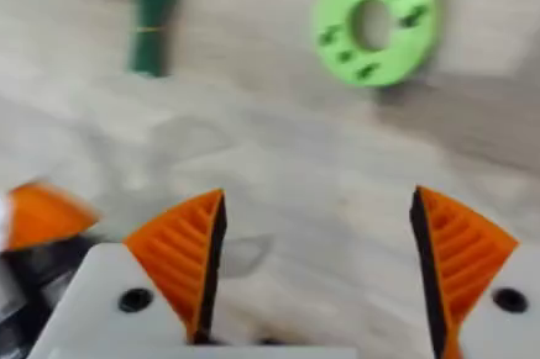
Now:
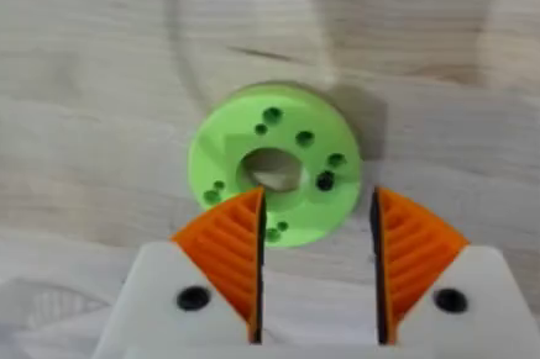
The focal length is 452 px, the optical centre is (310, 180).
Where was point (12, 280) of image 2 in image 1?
[176, 116]
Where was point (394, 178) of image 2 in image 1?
[459, 43]
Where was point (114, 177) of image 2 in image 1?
[260, 32]
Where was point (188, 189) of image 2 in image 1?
[307, 45]
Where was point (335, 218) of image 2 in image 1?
[407, 63]
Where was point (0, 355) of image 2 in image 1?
[153, 183]
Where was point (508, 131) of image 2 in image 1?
out of view
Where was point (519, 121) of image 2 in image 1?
out of view
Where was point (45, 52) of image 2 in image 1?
out of view
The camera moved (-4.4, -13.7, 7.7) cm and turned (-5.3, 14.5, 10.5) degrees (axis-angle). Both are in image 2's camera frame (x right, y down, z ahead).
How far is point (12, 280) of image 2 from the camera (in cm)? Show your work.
In image 1: (176, 116)
Lens distortion: small
Without the rotation = (176, 116) rotated by (5.3, -14.5, -10.5) degrees = (20, 103)
Parallax in y = 103 - 280 = -177 px
Pixels from centre = 103 - 180 = -77 px
Depth = (focal length * move down - pixels from centre * move ahead) / parallax = (452 * (-13.7) - (-77) * 7.7) / (-177) = (-6192.4 - (-592.9)) / (-177) = -5599.5 / (-177) = 31.6 cm
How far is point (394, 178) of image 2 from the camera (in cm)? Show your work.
In image 1: (459, 43)
Lens distortion: small
Without the rotation = (459, 43) rotated by (5.3, -14.5, -10.5) degrees = (313, -12)
Parallax in y = -12 - 178 = -190 px
Pixels from centre = -12 - 180 = -192 px
Depth = (focal length * move down - pixels from centre * move ahead) / parallax = (452 * (-13.7) - (-192) * 7.7) / (-190) = (-6192.4 - (-1478.4)) / (-190) = -4714 / (-190) = 24.8 cm
